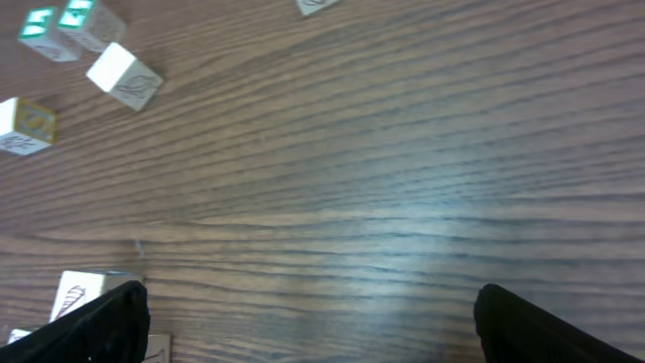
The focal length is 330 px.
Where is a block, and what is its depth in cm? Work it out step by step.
Position in the image: (122, 76)
Endpoints: (111, 94), (138, 60)
Size in pixels = √((138 − 111)² + (94 − 60)²) = 43 px
Physical size ≈ 2.9 cm
Distance = focal length × physical size / size in pixels = 330 × 2.9 / 43 = 22.3 cm
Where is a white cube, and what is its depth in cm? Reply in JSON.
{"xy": [84, 286], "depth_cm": 17.8}
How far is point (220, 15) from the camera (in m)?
0.249
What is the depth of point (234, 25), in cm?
24.1
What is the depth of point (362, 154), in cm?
18.4
